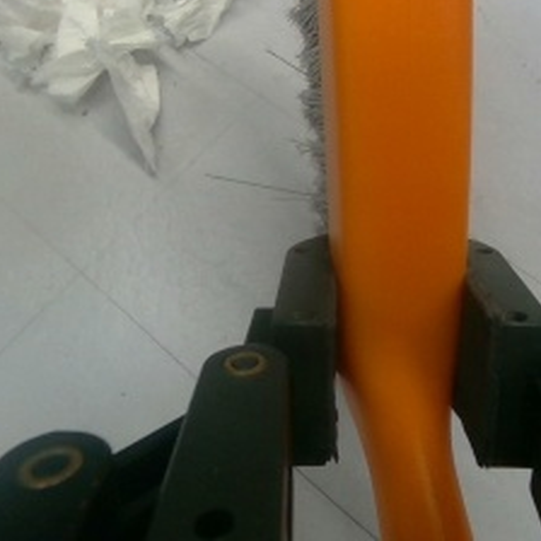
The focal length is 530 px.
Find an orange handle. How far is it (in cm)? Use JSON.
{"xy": [394, 3], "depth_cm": 7.7}
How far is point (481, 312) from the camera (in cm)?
8.0
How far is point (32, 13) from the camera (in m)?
0.220
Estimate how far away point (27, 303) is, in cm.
17.5
